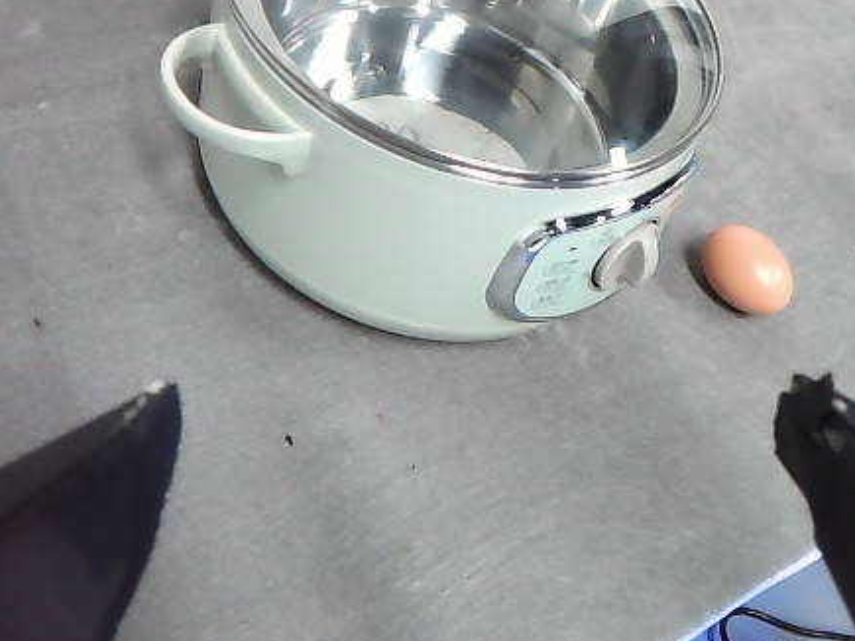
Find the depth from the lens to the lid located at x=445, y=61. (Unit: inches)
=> About 20.8 in.
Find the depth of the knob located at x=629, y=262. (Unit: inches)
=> About 15.9 in.
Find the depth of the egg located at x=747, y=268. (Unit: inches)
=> About 19.8 in.
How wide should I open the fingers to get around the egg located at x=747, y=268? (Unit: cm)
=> It measures about 5.7 cm.
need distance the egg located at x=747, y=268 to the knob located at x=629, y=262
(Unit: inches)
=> Around 5.1 in.
